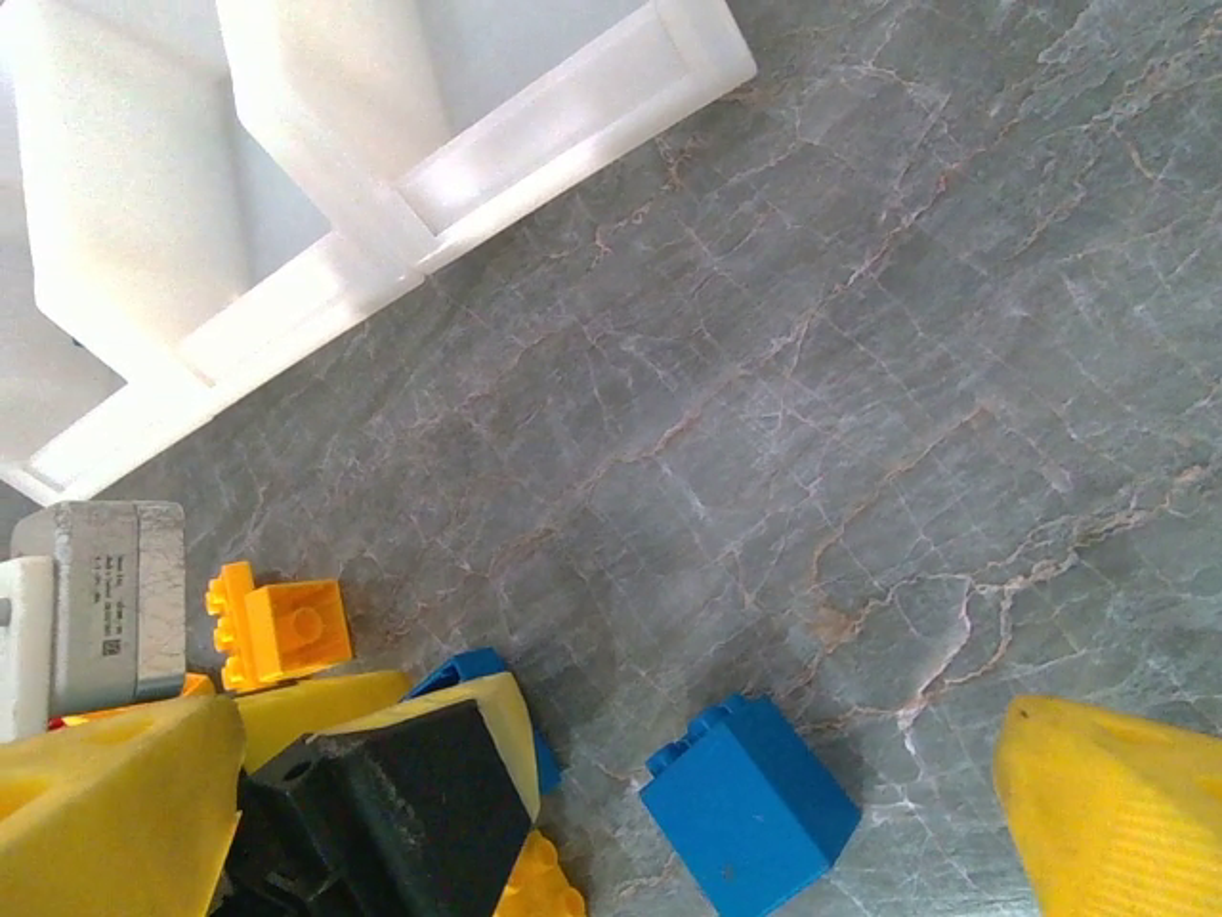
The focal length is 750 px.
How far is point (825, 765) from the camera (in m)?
0.194
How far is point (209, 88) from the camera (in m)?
0.346
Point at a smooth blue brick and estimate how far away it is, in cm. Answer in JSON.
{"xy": [745, 803], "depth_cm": 17.2}
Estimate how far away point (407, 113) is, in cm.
25.4
